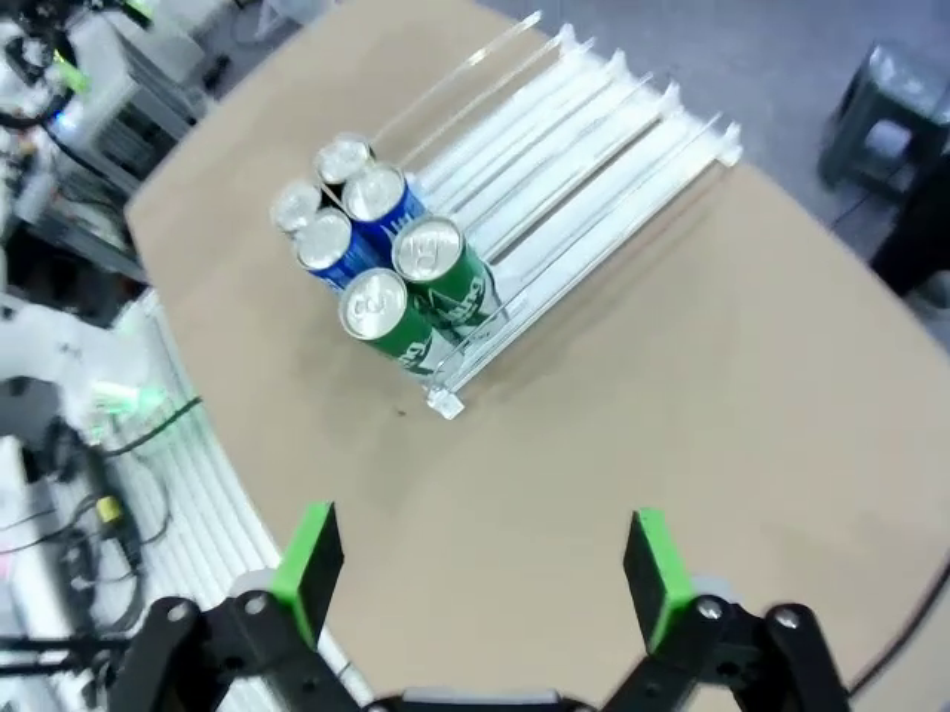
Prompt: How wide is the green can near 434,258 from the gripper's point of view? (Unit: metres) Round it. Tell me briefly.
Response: Something like 0.05 m.

